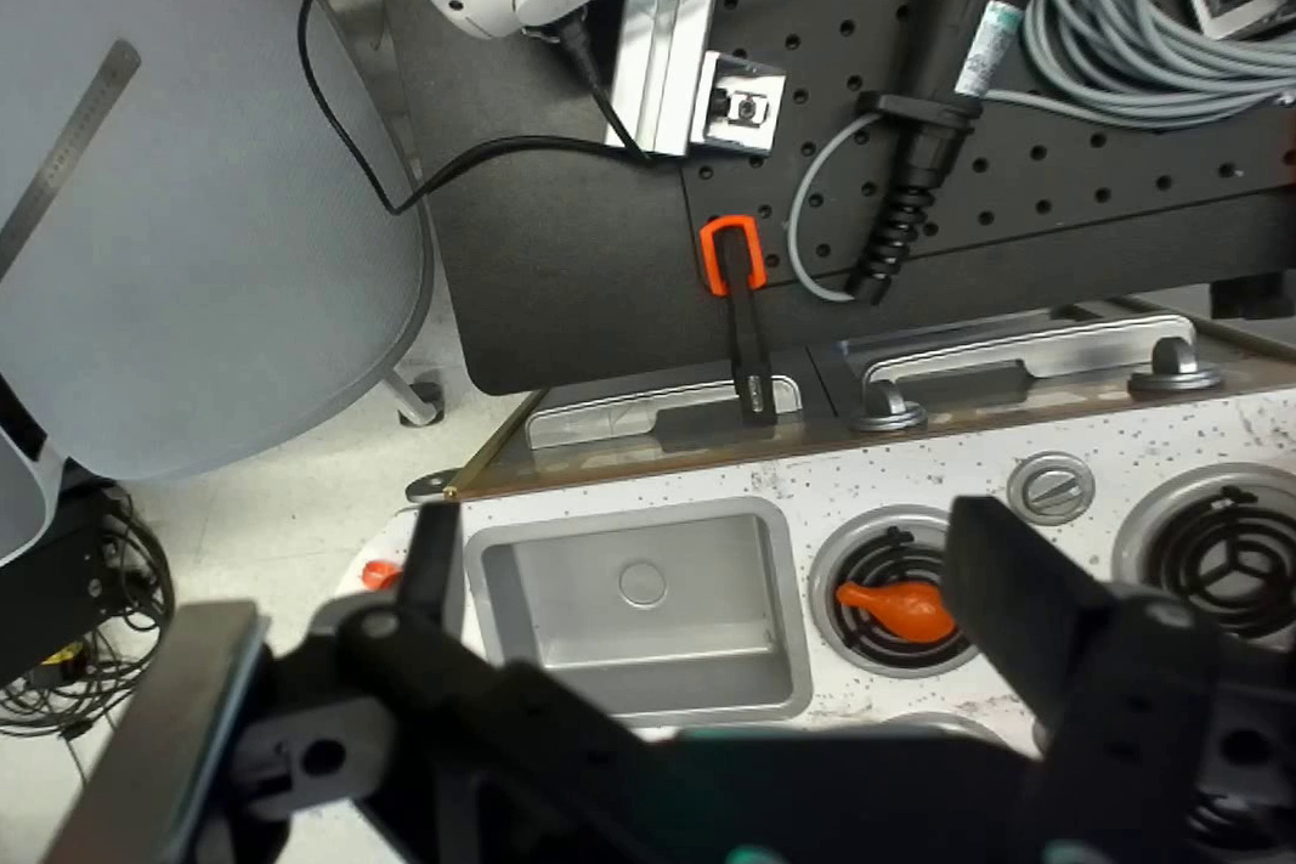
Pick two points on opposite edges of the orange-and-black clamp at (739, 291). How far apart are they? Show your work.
Physical size ≈ 10.7 cm
Opposite edges: (723, 216), (769, 424)
Size in the image = sqrt((769 - 723)^2 + (424 - 216)^2) = 213 px
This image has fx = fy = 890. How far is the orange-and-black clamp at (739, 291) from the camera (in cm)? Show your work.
Depth = focal length * physical size / size in the image = 890 * 10.7 / 213 = 44.7 cm
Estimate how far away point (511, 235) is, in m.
0.49
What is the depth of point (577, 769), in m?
0.08
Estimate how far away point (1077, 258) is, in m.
0.43
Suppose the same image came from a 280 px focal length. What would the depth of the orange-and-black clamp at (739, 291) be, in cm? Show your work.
Depth = focal length * physical size / size in the image = 280 * 10.7 / 213 = 14.1 cm
